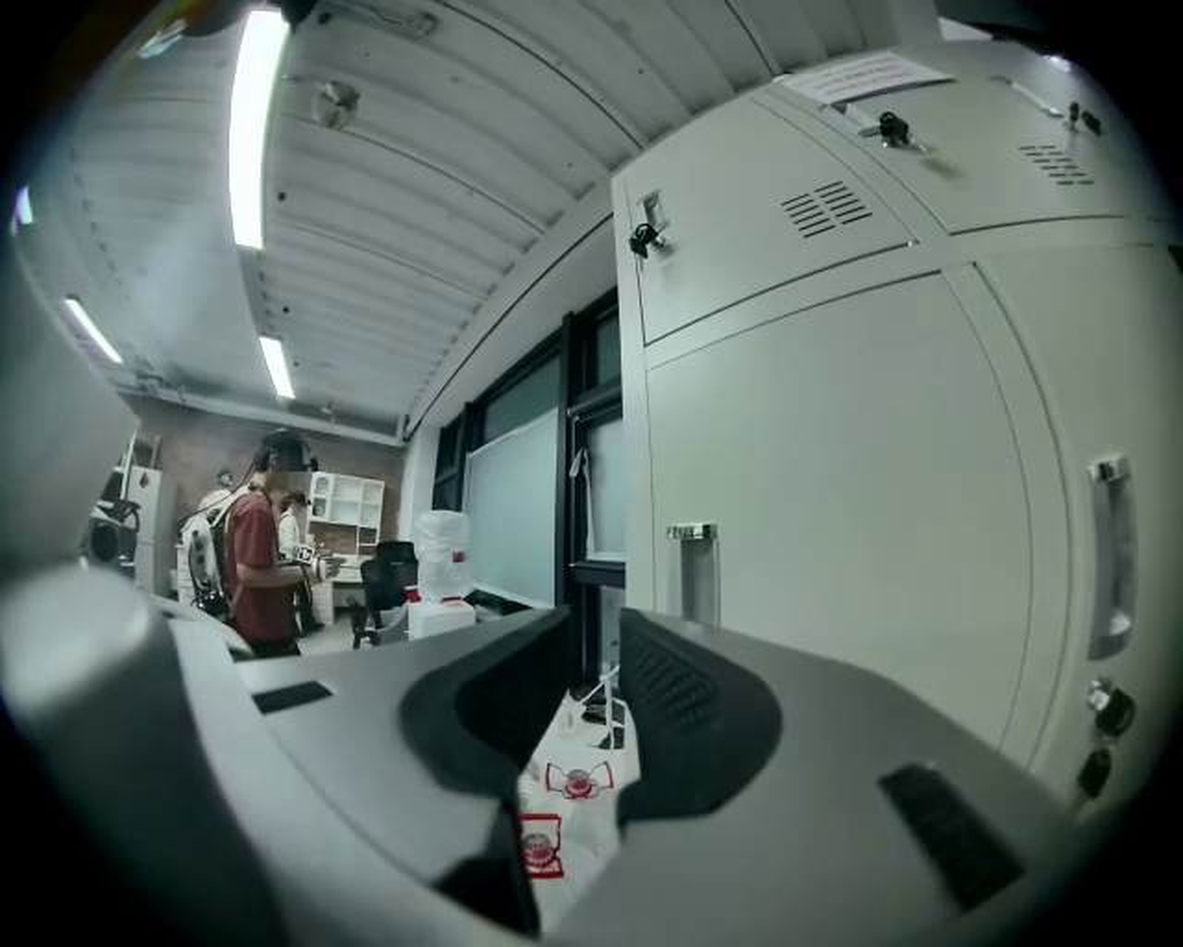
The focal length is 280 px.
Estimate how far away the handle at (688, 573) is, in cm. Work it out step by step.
Physical size ≈ 3.4 cm
Opposite edges: (672, 574), (717, 573)
Size in the image = √((717 - 672)² + (574 - 573)²) = 45 px
Distance from the camera = focal length · physical size / size in the image = 280 · 3.4 / 45 = 21.2 cm
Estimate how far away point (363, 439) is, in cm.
337.4
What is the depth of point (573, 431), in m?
1.460
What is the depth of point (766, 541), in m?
0.166
